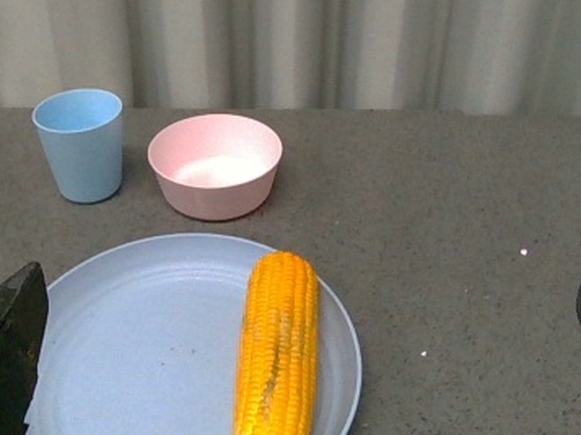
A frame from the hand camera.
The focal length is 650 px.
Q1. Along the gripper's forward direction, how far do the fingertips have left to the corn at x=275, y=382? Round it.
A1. 7 inches in the pointing direction.

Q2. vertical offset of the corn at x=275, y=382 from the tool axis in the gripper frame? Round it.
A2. You'd move 9 inches down.

